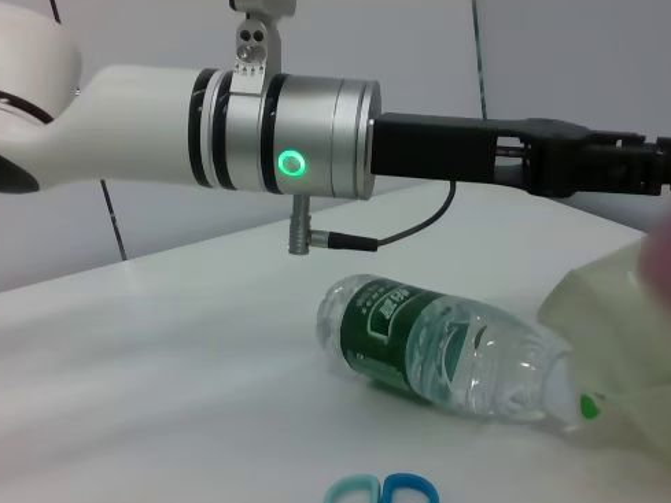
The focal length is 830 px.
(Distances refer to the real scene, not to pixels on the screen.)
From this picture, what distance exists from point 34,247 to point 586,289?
545mm

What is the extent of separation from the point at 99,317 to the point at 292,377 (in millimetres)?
229

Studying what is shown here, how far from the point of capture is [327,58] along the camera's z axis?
2.731ft

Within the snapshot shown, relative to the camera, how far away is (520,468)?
403 mm

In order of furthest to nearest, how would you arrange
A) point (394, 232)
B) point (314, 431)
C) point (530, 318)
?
point (394, 232) > point (530, 318) > point (314, 431)

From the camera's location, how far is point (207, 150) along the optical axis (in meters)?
0.384

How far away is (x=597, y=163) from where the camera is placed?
0.369 meters

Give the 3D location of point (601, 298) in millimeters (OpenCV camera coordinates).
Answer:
(148, 26, 462)

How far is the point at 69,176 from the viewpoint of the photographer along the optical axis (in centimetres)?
40.9

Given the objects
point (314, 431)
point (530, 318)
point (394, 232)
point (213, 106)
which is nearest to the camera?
point (213, 106)

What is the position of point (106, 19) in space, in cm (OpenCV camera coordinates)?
(-20.4, -20.7, 75.5)

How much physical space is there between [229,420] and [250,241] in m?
0.342

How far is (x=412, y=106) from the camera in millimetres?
879

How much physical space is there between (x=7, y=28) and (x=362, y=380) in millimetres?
277

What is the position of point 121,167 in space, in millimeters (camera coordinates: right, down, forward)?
(-102, -40, 399)

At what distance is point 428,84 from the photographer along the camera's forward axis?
0.877m

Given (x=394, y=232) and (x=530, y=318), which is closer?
(x=530, y=318)

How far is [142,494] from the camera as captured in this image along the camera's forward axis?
43.1 centimetres

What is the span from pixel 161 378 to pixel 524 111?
468 millimetres

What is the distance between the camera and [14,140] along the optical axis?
0.403m

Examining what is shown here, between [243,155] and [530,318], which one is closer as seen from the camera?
[243,155]

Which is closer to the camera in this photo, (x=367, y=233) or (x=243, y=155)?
(x=243, y=155)

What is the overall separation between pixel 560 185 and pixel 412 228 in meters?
0.389
